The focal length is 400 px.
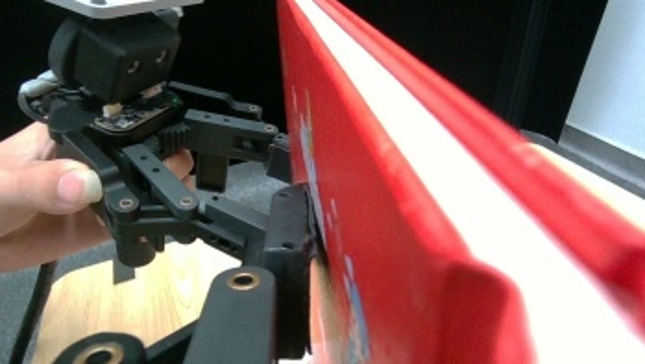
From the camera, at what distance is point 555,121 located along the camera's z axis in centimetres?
141.6

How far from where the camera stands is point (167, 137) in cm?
20.4

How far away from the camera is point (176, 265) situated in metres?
0.394

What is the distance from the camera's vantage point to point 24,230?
0.226 m

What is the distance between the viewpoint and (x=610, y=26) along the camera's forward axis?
1.421m

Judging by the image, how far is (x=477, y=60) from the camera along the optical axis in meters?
1.527

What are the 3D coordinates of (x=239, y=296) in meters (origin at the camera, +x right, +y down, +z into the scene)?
(-0.016, 0.022, 0.075)

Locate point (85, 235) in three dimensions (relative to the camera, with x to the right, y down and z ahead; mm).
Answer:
(-150, 34, 247)

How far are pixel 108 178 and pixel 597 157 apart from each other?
5.990 feet

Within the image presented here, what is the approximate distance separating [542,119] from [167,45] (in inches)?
60.31

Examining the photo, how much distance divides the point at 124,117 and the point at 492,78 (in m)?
1.581

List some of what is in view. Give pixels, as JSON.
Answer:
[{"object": "cover", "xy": [398, 248]}]

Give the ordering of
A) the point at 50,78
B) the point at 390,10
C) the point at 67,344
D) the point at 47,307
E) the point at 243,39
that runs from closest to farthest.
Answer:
the point at 50,78
the point at 67,344
the point at 47,307
the point at 243,39
the point at 390,10

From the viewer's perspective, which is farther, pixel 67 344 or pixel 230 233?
pixel 67 344

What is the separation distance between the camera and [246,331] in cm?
6.5

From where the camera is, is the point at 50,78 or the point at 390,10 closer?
the point at 50,78

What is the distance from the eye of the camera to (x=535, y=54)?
4.524ft

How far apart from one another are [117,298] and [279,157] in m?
0.252
